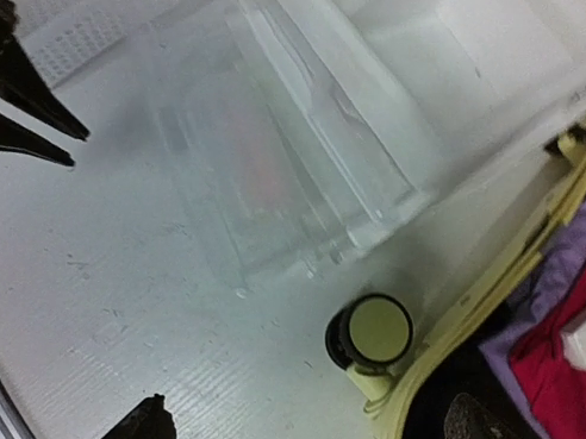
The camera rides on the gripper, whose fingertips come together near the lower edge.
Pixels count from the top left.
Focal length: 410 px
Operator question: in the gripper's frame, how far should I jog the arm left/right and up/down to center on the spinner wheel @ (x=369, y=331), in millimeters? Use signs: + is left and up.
[-45, -106]
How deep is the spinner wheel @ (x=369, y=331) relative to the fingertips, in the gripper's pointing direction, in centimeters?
15.0
